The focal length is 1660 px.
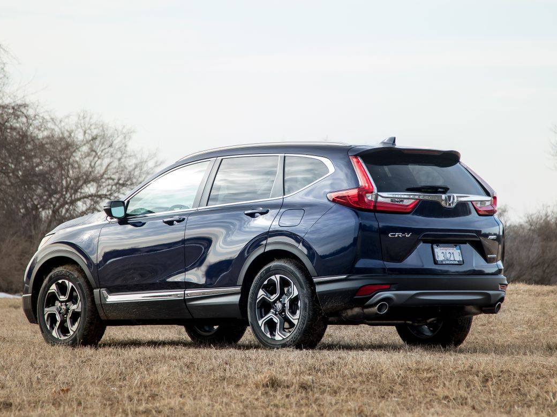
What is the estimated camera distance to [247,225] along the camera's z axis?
14936 mm

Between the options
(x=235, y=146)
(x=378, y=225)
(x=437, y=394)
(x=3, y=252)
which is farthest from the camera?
(x=3, y=252)

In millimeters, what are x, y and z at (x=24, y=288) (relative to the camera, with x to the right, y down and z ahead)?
(-2860, 901, 18667)

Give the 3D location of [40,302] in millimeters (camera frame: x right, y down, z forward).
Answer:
(-2564, 1020, 17903)

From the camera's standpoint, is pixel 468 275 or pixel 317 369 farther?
pixel 468 275

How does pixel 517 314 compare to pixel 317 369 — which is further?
pixel 517 314

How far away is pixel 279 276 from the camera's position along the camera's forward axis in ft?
47.5

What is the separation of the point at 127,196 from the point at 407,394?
735cm

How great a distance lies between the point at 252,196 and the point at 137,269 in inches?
73.8

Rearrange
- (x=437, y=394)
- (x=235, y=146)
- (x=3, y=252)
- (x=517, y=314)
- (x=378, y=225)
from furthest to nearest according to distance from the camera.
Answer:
(x=3, y=252)
(x=517, y=314)
(x=235, y=146)
(x=378, y=225)
(x=437, y=394)

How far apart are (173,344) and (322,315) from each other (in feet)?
15.7

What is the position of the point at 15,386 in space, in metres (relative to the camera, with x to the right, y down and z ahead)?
(-1.80, 1.22, 11.35)

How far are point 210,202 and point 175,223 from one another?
1.60 feet

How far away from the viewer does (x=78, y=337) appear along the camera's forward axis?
680 inches

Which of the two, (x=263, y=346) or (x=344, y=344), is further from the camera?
(x=344, y=344)

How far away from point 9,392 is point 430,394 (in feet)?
9.17

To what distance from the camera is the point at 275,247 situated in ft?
47.2

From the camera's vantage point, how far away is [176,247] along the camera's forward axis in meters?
16.0

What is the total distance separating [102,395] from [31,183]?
4903 cm

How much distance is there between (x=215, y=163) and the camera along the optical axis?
16.3m

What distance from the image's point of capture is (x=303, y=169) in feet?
48.6

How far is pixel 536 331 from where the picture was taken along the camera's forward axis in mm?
21525

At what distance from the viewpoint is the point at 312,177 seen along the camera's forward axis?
1456 cm
